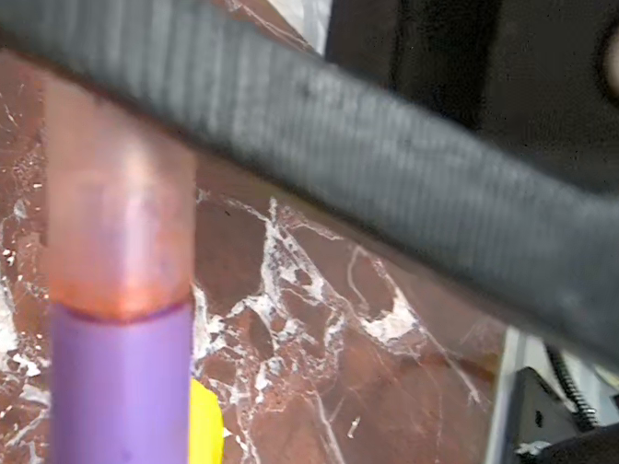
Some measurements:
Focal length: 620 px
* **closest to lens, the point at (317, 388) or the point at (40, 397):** The point at (40, 397)
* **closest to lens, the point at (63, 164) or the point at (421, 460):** The point at (63, 164)
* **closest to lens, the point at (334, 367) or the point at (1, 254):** The point at (1, 254)
